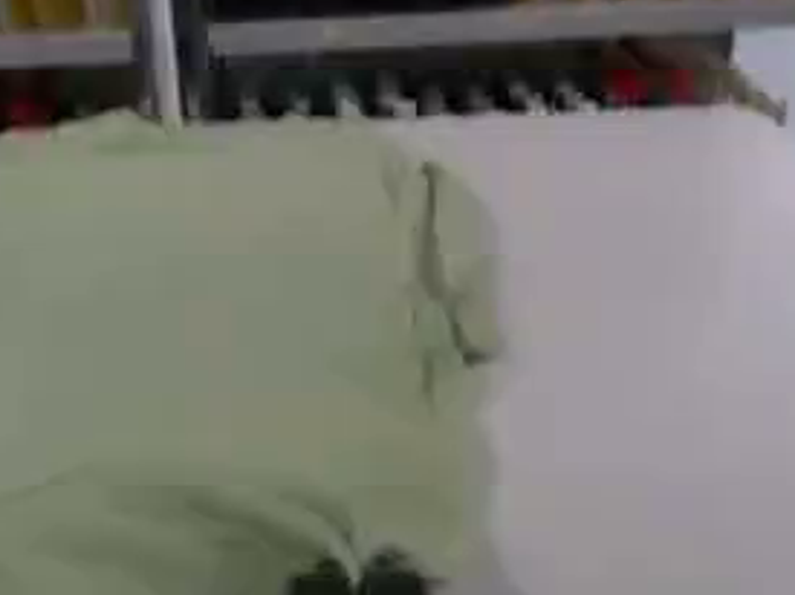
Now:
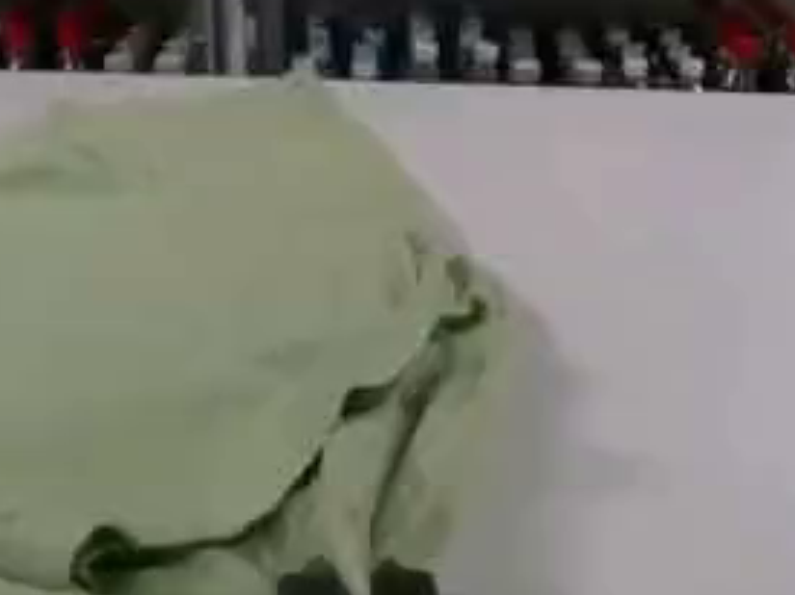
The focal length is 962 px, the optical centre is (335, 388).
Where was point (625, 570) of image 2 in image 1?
[591, 416]
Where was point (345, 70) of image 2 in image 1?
hidden
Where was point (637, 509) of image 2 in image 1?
[593, 382]
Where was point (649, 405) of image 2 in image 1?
[591, 321]
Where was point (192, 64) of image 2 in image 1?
hidden
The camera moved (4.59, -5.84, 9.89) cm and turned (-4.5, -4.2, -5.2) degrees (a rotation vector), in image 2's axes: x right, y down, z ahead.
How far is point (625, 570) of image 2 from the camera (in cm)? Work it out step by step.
Match in image 1: (591, 416)
Lens distortion: small
With the camera's turn undone = (591, 416) rotated by (4.5, 4.2, 5.2) degrees = (668, 367)
Disparity in y = 367 - 570 = -203 px
Pixels from centre = 367 - 388 = -21 px
Depth = (focal length * move down - pixels from centre * move ahead) / disparity = (962 * (-5.84) - (-21) * 9.89) / (-203) = (-5618.08 - (-207.69)) / (-203) = -5410.39 / (-203) = 26.7 cm
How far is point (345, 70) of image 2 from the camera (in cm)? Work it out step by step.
Match in image 1: hidden, so can't triangulate
Depth by eye: about 135.0 cm
